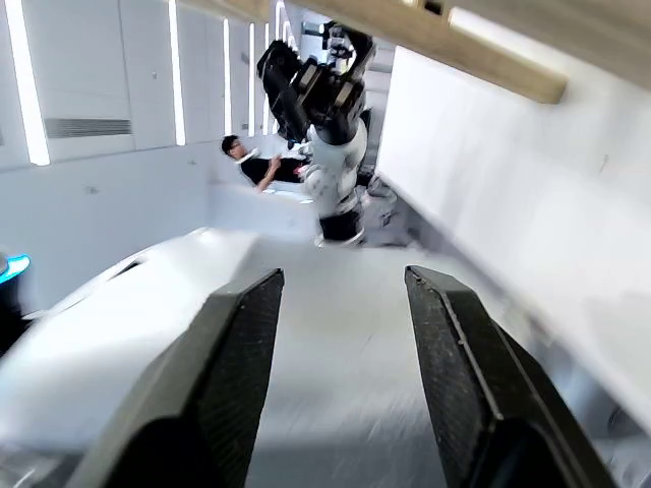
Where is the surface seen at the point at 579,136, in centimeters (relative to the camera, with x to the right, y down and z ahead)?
(16.2, -8.2, 20.7)

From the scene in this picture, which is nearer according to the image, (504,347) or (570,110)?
(504,347)

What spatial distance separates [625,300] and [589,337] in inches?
1.27

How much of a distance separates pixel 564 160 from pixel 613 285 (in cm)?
9.5

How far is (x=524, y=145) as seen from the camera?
0.258 meters

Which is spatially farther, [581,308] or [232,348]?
[581,308]

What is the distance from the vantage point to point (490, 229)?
300 mm

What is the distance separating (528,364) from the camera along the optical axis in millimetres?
60

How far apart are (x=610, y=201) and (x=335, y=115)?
243mm

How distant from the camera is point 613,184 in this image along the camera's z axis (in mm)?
182

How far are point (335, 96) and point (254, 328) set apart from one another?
294mm

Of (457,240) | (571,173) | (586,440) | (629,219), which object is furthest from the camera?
(457,240)

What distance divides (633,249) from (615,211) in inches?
0.99

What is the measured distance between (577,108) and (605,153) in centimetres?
4.3

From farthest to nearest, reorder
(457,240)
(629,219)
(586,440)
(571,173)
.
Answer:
1. (457,240)
2. (571,173)
3. (629,219)
4. (586,440)

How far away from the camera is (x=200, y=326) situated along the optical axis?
0.216 ft

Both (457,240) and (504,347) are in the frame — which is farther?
(457,240)

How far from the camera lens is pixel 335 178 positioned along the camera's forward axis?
1.335ft

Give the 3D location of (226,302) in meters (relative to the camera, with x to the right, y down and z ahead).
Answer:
(-0.026, 0.010, 0.072)

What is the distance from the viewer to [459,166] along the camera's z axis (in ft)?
1.213

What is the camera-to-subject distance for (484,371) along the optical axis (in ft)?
0.187

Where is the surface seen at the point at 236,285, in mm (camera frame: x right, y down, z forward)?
(-28, 7, 84)

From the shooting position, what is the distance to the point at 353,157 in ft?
1.274
